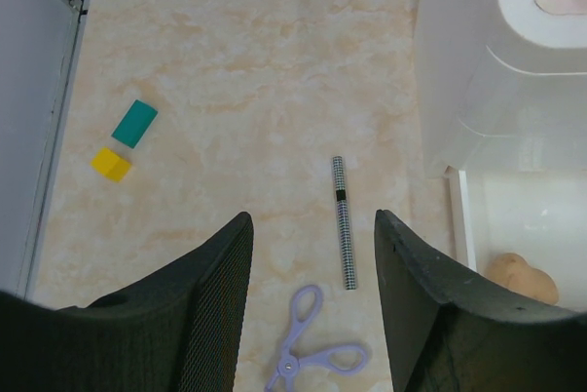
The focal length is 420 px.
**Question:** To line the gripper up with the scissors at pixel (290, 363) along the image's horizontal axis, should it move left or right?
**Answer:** left

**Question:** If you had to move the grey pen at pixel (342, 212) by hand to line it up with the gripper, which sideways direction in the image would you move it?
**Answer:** left

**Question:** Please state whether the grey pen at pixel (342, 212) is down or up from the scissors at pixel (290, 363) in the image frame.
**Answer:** up

